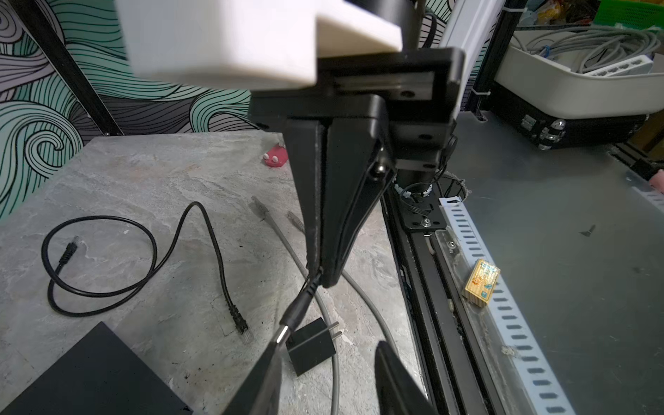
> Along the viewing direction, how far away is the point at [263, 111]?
Depth: 122 mm.
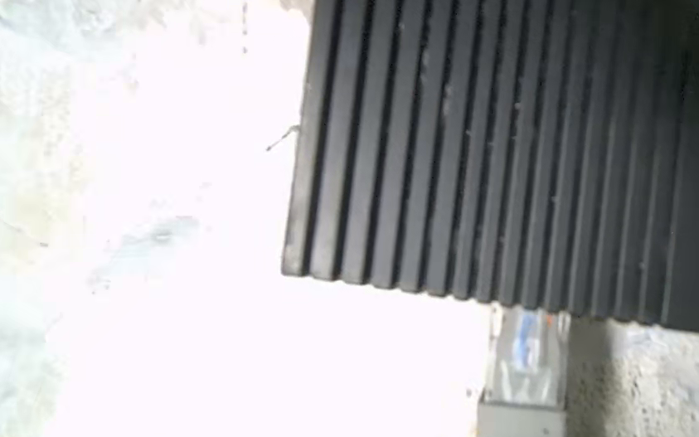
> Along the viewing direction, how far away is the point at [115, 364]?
Depth: 126 mm.
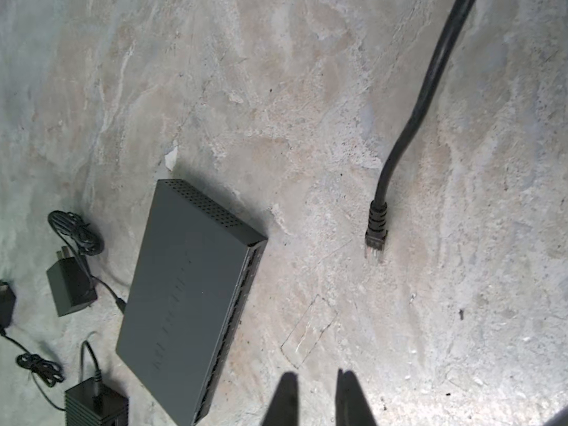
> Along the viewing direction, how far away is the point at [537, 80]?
Depth: 157 mm.
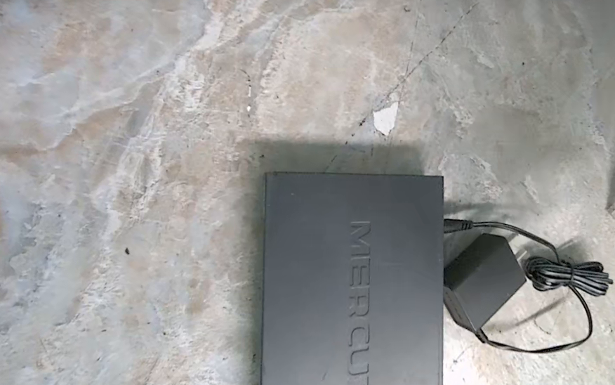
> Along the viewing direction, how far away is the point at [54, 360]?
Depth: 252 mm.
